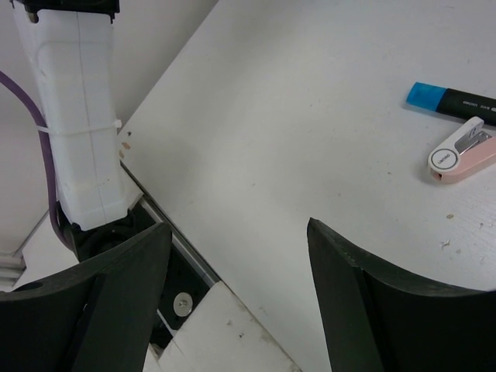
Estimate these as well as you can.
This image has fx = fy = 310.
The blue-ended marker at pixel (446, 101) sits 28 centimeters from the gripper's fingertips.
For the fingertips to be even with the small pink-and-white stapler at pixel (467, 151), the arm must advance 12 centimeters.
